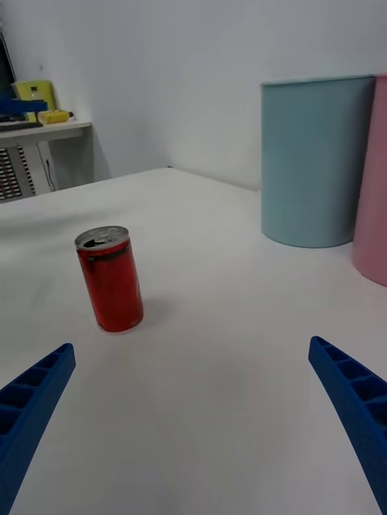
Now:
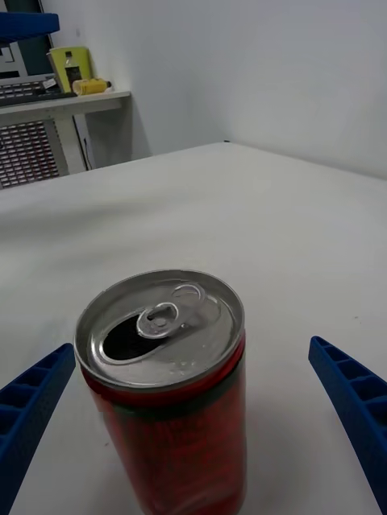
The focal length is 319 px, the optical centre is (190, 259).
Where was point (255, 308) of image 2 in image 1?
[163, 264]
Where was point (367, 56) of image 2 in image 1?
[248, 115]
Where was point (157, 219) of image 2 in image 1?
[111, 222]
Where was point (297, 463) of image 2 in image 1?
[167, 313]
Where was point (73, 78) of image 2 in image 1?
[38, 109]
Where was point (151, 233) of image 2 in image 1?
hidden
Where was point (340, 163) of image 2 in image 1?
[242, 183]
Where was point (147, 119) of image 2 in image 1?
[106, 146]
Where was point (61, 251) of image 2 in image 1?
[45, 243]
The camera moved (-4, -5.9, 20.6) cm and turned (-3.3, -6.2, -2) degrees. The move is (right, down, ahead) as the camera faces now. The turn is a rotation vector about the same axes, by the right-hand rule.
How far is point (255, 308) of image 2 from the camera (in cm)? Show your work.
In image 1: (163, 264)
Lens distortion: small
Corrected for the turn = (163, 264) rotated by (3.3, 6.2, 2) degrees = (198, 245)
Shift in y = 245 - 308 = -63 px
Pixels from centre = 245 - 259 = -14 px
Depth = (focal length * move down - pixels from centre * move ahead) / shift = (319 * (-5.9) - (-14) * 20.6) / (-63) = (-1882.1 - (-288.4)) / (-63) = -1593.7 / (-63) = 25.3 cm
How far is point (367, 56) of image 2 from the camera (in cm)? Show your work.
In image 1: (248, 115)
Lens distortion: too large to triangulate
Depth ≈ 44.0 cm
